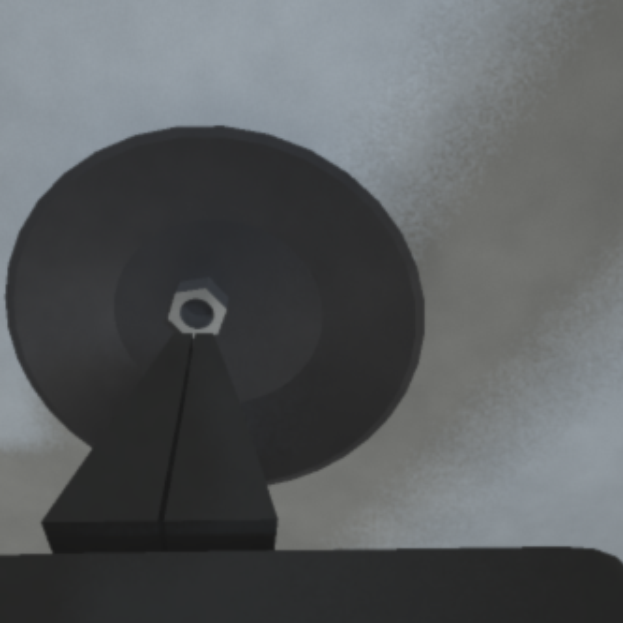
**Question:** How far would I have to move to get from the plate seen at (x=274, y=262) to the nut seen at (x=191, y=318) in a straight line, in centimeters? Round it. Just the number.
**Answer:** 4

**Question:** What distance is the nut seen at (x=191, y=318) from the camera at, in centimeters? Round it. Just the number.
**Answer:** 16

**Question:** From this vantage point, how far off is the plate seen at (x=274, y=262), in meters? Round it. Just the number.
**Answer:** 0.16

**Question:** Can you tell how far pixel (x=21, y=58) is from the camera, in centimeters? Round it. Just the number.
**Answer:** 12

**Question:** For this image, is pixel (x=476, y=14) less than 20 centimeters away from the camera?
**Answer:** yes

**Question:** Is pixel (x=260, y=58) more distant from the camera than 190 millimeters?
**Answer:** no

